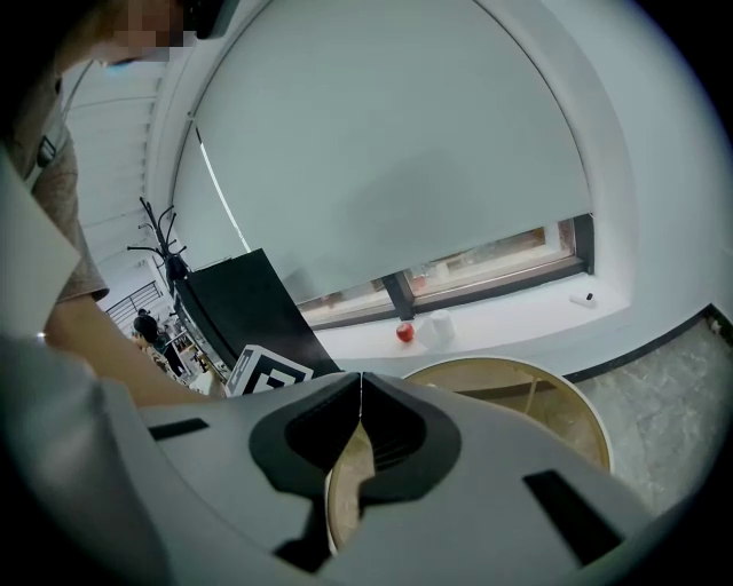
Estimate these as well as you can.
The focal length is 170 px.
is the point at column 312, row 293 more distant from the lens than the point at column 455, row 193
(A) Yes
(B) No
A
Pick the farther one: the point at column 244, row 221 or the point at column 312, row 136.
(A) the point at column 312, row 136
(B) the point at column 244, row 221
B
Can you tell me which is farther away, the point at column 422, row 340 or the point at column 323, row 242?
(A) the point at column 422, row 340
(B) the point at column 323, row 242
B
